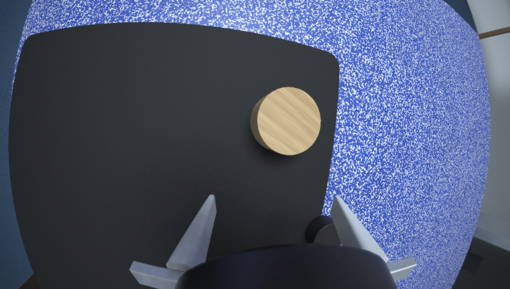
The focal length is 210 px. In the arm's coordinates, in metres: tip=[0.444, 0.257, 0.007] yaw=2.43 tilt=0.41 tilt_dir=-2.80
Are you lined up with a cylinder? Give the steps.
Cylinder: pixel (285, 121)
Going straight down, the gripper lands at: (256, 183)
Gap right in the picture: about 0.014 m
Gap up in the picture: about 0.051 m
Picture right, in the arm's axes = (cos(yaw), sin(yaw)) = (cos(2.43), sin(2.43)) = (-0.757, 0.653)
Picture up, in the arm's axes = (-sin(yaw), cos(yaw)) = (-0.653, -0.757)
Move = gap right * picture right + gap up * picture up = 0.014 * (-0.757, 0.653) + 0.051 * (-0.653, -0.757) = (-0.044, -0.029) m
Goal = tip + move = (0.444, 0.257) + (-0.044, -0.029) = (0.400, 0.228) m
Length of the move = sqrt((-0.044)^2 + (-0.029)^2) = 0.053 m
Lined up (within 0.02 m)? 0.053 >= 0.02, so no
